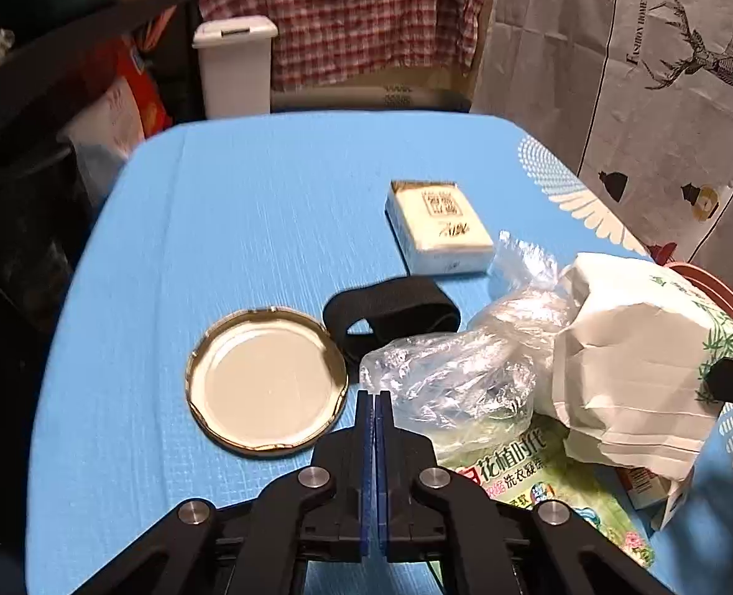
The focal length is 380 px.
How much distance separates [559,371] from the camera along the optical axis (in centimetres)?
13.9

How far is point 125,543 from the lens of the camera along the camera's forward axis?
0.116m

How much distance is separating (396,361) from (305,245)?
0.412 feet

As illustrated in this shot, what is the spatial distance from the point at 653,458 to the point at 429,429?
103 millimetres

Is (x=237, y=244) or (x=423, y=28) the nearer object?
(x=237, y=244)

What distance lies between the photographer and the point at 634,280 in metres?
0.139

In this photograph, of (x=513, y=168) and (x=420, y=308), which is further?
(x=513, y=168)

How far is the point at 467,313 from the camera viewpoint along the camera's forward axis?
222 mm

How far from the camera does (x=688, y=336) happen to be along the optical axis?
0.117m

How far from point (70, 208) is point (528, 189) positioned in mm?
511

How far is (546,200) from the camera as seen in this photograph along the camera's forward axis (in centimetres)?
32.2

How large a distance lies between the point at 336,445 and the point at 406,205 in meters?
0.182

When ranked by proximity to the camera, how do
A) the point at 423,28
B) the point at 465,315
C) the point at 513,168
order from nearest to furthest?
the point at 465,315
the point at 513,168
the point at 423,28

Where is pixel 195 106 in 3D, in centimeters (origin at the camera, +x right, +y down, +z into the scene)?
(-45.2, -50.4, 84.7)

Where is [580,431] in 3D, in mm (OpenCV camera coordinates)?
(87, 55, 132)

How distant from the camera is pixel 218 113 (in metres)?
0.809

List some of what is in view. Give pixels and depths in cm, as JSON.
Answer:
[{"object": "blue table", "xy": [249, 199], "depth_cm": 27.4}]

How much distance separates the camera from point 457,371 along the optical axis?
144mm
